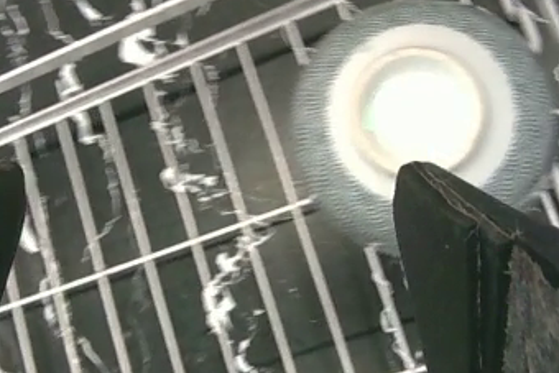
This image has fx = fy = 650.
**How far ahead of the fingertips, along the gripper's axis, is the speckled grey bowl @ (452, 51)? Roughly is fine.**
8 cm

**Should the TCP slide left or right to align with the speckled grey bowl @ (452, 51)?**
right

